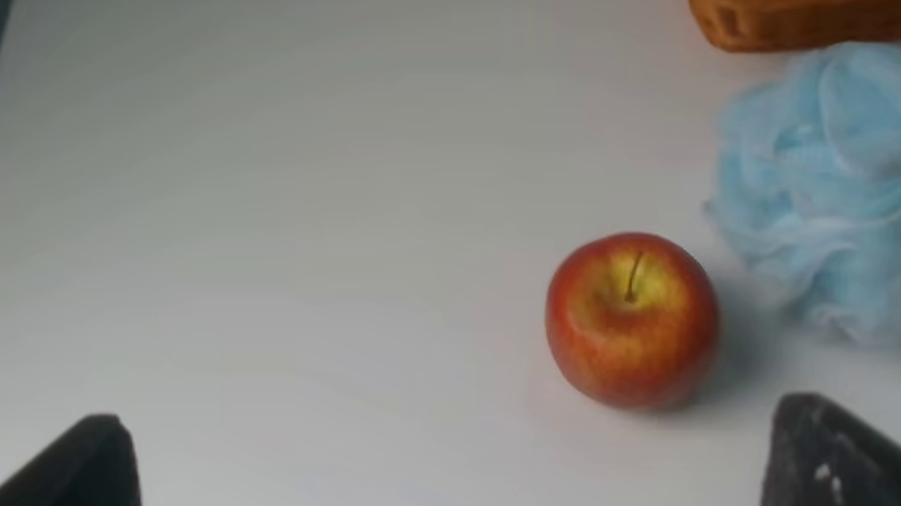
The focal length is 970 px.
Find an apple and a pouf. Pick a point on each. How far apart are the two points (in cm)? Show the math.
Apple: pixel (632, 321), depth ≈ 42.6 cm
Pouf: pixel (827, 187), depth ≈ 42.7 cm
Gap in the image plane ≈ 10.2 cm
Depth gap = 42.7 - 42.6 = 0.1 cm
Total distance = √(gap in the image plane² + depth gap²) = √(10.2² + 0.1²) = 10.2 cm
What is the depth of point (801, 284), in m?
0.447
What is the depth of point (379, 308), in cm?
52.6
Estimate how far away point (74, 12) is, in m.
0.688
